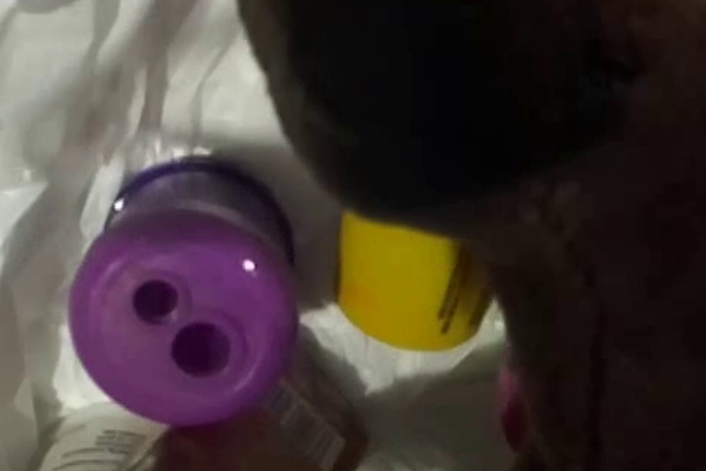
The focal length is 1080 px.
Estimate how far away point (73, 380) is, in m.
0.283
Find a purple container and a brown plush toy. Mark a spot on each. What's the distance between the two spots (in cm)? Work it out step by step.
Purple container: pixel (182, 298), depth ~ 21.4 cm
Brown plush toy: pixel (544, 102), depth ~ 10.4 cm
Gap in the image plane ~ 6.2 cm
Depth gap = 21.4 - 10.4 = 11.0 cm
Total distance = sqrt(gap in the image plane**2 + depth gap**2) = sqrt(6.2**2 + 11.0**2) = 12.6 cm
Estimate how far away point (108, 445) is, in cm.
26.4
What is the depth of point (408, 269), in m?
0.234
